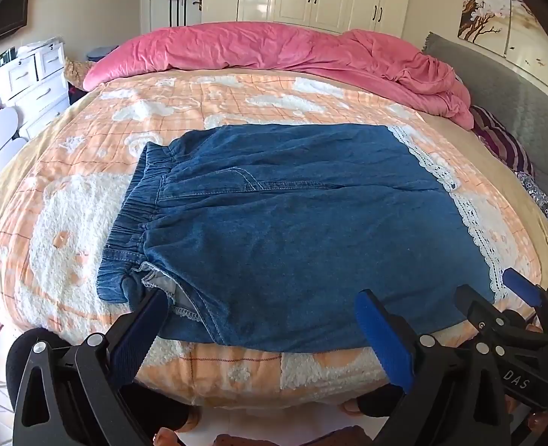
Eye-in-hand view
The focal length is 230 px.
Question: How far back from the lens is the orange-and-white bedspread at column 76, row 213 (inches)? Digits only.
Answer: 7.8

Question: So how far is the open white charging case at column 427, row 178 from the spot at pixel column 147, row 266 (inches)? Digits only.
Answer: Not in frame.

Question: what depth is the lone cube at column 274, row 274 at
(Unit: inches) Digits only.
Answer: Lone cube not found.

